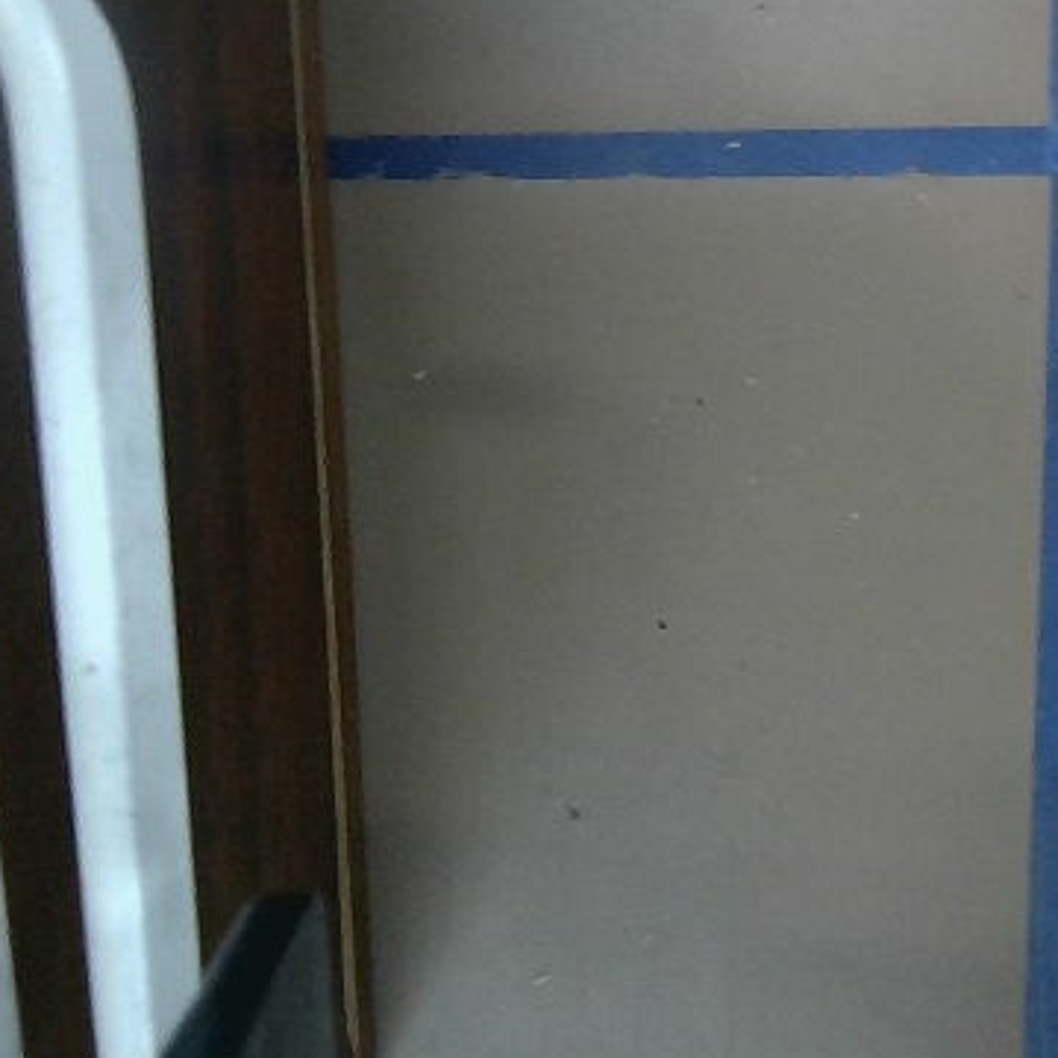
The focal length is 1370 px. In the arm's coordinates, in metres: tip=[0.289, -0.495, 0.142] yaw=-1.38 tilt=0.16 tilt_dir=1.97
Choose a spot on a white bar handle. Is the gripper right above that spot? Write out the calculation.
White bar handle: pixel (69, 451)
Spot straight below the gripper: (787, 594)
Error right in the image: about -0.064 m
Error up in the image: about 0.059 m
Image right, in the arm's axes = (cos(yaw), sin(yaw)) = (cos(-1.38), sin(-1.38)) = (0.190, -0.982)
Image up, in the arm's axes = (-sin(yaw), cos(yaw)) = (0.982, 0.190)
Move = error right * image right + error up * image up = -0.064 * (0.190, -0.982) + 0.059 * (0.982, 0.190) = (0.046, 0.074) m
New position = tip + move = (0.289, -0.495) + (0.046, 0.074) = (0.335, -0.421) m
Length of the move = sqrt(0.046^2 + 0.074^2) = 0.087 m
Lined up (within 0.02 m)? 0.087 >= 0.02, so no
